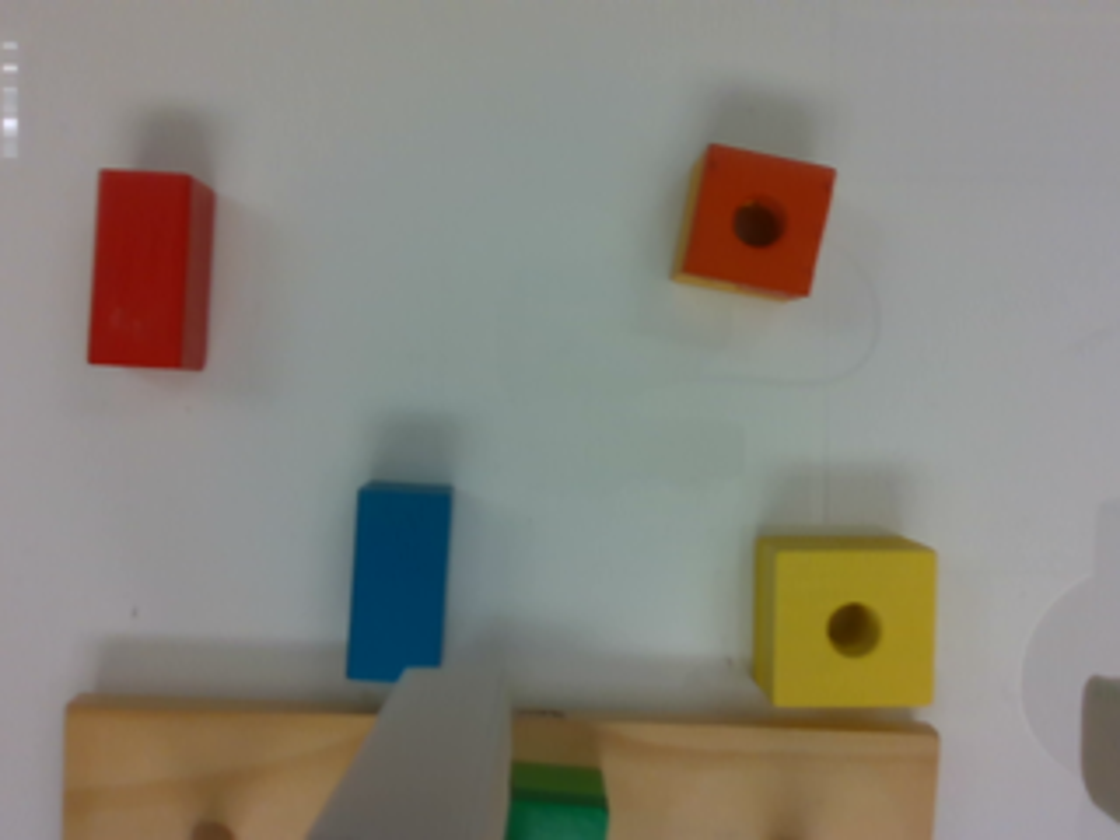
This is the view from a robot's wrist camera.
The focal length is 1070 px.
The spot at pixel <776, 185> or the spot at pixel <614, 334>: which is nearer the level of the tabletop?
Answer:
the spot at pixel <614, 334>
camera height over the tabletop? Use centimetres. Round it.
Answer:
36cm
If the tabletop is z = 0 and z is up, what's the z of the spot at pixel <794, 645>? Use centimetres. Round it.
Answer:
3cm
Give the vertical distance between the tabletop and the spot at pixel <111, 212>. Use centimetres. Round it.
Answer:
3cm
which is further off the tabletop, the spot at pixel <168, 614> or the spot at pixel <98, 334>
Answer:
the spot at pixel <98, 334>
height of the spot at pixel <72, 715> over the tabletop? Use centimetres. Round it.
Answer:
2cm
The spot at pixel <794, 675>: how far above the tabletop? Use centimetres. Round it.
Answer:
3cm
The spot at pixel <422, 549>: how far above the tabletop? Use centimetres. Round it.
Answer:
3cm
